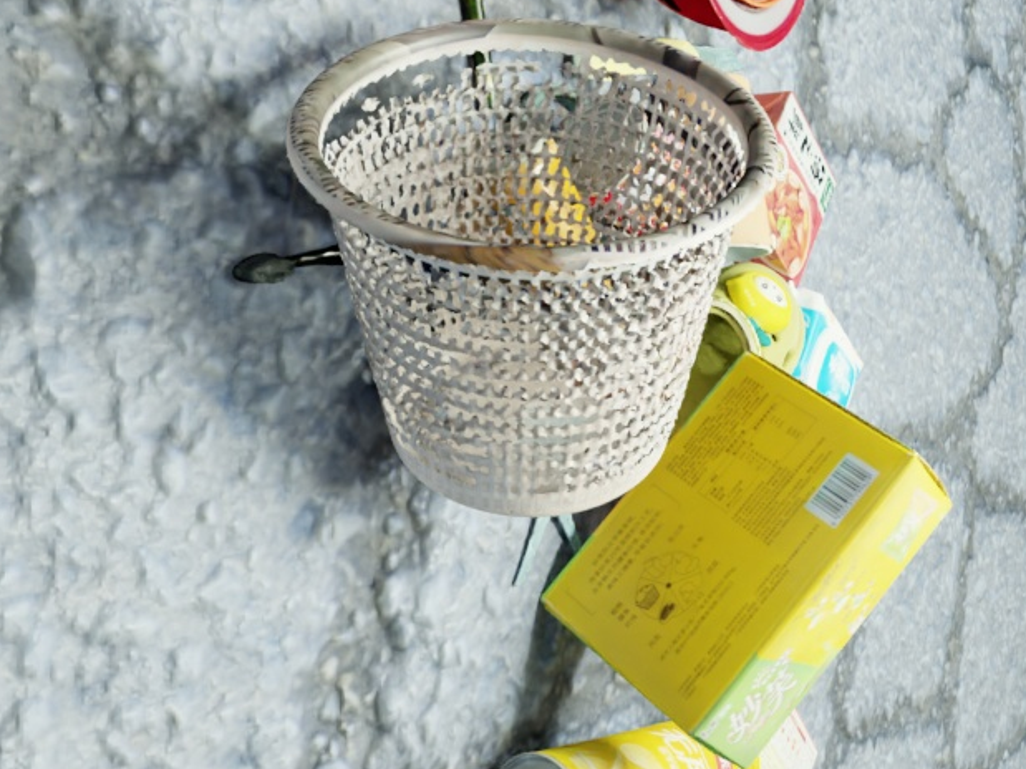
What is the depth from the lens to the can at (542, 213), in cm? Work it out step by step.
Edges: (534, 137), (534, 274)
Actual size parallel to the image plane: about 8.1 cm
Size in pixels = 274 - 137 = 137 px
Focal length: about 1520 px
Depth = focal length * actual size / size in pixels = 1520 * 8.1 / 137 = 89.9 cm
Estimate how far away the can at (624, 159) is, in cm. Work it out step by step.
Edges: (567, 171), (711, 172)
Actual size parallel to the image plane: about 8.9 cm
Size in pixels = sqrt((711 - 567)^2 + (172 - 171)^2) = 144 px
Depth = focal length * actual size / size in pixels = 1520 * 8.9 / 144 = 93.9 cm
